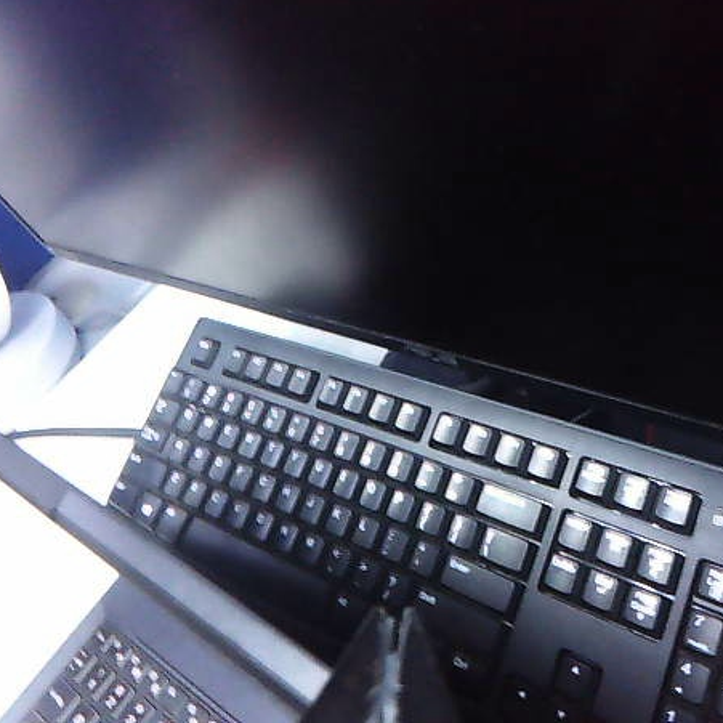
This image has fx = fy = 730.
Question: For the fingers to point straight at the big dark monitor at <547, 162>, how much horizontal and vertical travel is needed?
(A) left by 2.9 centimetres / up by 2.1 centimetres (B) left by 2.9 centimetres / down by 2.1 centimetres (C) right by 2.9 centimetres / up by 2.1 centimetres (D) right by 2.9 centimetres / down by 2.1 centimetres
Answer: C

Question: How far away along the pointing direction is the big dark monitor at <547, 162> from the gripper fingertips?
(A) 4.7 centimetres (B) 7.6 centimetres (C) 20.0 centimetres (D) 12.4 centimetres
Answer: D

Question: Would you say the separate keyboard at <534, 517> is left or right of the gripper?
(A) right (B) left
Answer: A

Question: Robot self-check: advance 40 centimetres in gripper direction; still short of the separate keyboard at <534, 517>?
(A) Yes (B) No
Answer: B

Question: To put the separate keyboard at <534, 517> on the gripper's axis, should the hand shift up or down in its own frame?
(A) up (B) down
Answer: B

